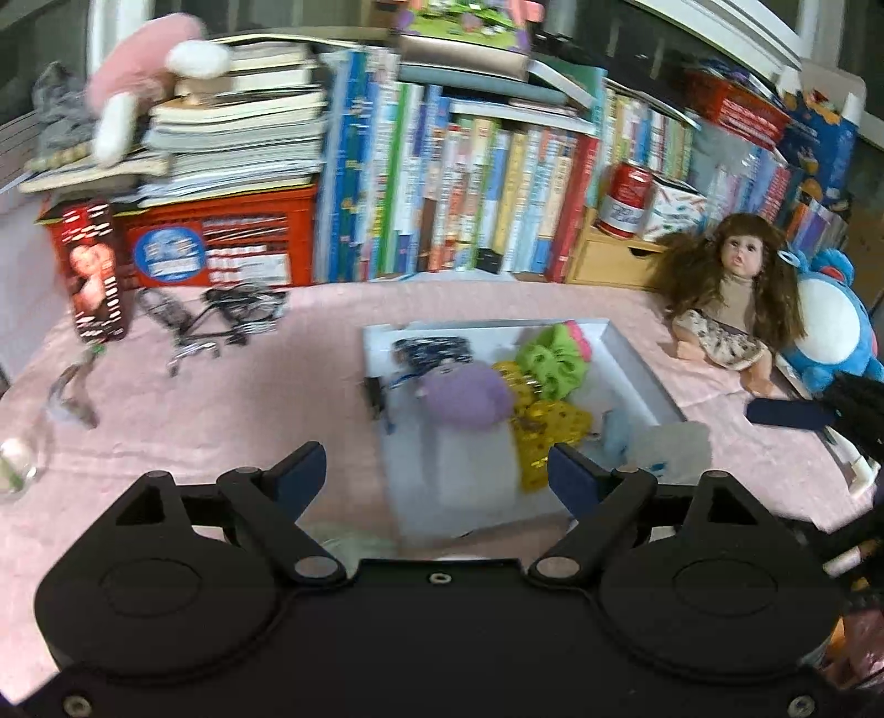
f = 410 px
Output the position of the doll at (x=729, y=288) relative to the camera: x, y, z in cm, axes x right, y up, z forward.
(42.0, 8.8, 48.9)
Tell me the x, y and z of the purple plush as seen from the camera, in cm, with x right, y up, z forward.
(1.6, -3.4, 29.9)
